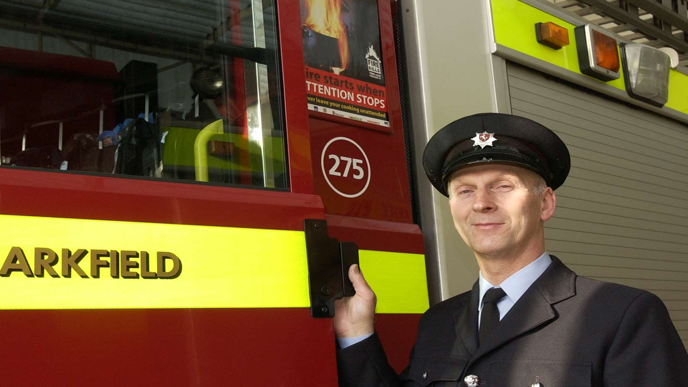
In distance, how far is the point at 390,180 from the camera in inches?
80.8

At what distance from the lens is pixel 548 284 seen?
1.63 meters

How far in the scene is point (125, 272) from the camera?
4.38 ft

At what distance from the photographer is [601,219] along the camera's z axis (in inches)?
107

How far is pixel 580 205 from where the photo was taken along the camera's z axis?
2.65m

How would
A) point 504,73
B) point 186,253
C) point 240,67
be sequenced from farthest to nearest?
point 504,73, point 240,67, point 186,253

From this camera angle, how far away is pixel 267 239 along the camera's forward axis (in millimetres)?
1519

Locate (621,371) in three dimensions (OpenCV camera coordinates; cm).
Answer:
(48, 31, 143)

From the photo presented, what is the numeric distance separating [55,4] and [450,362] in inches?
40.3

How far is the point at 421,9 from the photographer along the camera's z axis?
229 centimetres

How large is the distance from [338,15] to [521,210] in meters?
0.70

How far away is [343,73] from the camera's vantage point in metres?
2.00

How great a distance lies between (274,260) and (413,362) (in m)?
0.44

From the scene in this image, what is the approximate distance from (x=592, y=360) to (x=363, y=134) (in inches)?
31.7

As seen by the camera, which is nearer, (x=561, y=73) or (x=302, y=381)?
(x=302, y=381)

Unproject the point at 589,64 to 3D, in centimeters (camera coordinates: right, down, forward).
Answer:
(82, -43, 279)

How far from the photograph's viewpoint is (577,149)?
2.73 meters

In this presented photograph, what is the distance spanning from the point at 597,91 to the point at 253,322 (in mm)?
1872

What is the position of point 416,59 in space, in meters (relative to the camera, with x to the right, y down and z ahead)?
(0.20, -0.37, 2.27)

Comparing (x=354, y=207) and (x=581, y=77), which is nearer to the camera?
(x=354, y=207)

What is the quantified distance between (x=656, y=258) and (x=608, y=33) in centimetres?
81

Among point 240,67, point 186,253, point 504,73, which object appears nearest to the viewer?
point 186,253

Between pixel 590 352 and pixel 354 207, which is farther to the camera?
pixel 354 207
